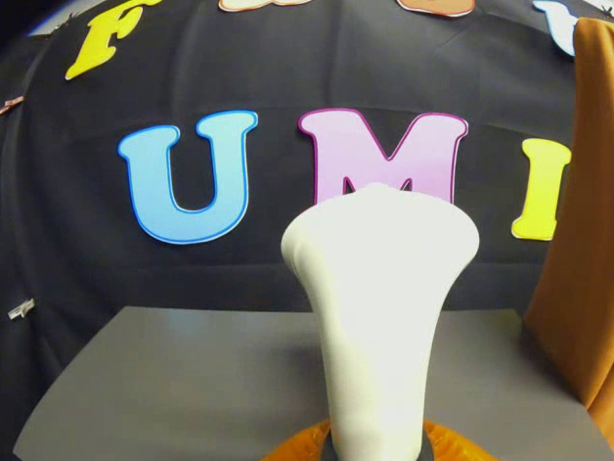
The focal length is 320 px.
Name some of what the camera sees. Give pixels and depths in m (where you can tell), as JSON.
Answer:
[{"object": "grey table", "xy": [177, 391], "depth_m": 0.232}, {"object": "steamer", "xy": [377, 313]}]

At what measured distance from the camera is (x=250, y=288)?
69.7 cm

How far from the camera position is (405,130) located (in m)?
0.60

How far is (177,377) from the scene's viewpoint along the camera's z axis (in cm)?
25.1

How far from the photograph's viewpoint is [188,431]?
188 mm

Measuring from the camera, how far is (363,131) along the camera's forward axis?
60.7 cm

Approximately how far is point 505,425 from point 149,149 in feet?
2.49

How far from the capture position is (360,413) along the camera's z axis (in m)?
0.09

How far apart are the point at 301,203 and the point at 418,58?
0.43 meters

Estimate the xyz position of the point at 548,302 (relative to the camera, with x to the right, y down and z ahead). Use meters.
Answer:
(0.227, 0.071, 0.233)

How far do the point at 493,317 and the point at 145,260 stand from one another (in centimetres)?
69.9

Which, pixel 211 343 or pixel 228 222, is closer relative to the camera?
pixel 211 343

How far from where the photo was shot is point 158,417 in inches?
7.89

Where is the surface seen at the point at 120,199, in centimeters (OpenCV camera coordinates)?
(-42.6, -10.1, 63.6)

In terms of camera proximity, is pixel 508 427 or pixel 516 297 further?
pixel 516 297

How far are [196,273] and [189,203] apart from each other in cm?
17.8

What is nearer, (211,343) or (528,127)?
(211,343)

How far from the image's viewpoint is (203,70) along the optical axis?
0.56m
